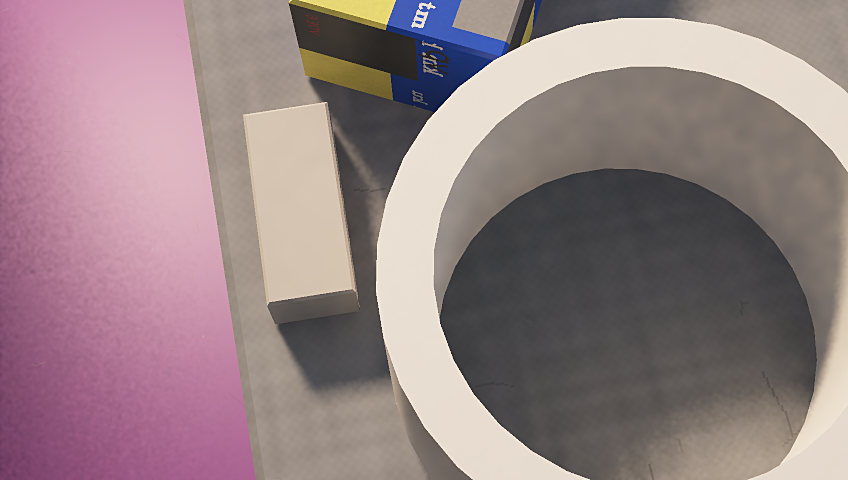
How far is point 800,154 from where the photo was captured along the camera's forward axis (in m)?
0.26

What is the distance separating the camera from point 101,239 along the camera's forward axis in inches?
47.50

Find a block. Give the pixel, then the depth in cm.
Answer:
[300, 213], 28.1 cm

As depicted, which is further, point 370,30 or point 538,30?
point 538,30

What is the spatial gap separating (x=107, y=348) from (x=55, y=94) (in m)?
0.24

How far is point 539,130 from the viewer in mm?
267

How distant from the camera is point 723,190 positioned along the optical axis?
0.29 metres

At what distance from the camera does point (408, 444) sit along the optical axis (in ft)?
0.92

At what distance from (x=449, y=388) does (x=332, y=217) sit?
5.9cm

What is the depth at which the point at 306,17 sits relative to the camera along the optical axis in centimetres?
27.9

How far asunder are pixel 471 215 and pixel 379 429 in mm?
46

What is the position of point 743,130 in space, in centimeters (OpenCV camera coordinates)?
(6.0, -2.0, 26.5)

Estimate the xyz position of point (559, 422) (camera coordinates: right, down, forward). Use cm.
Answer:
(2.7, 3.6, 28.0)

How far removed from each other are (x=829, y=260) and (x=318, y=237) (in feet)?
0.32

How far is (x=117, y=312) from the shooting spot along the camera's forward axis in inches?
46.63

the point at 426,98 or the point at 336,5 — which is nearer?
the point at 336,5

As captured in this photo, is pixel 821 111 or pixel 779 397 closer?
pixel 821 111

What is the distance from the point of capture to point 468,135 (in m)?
0.25
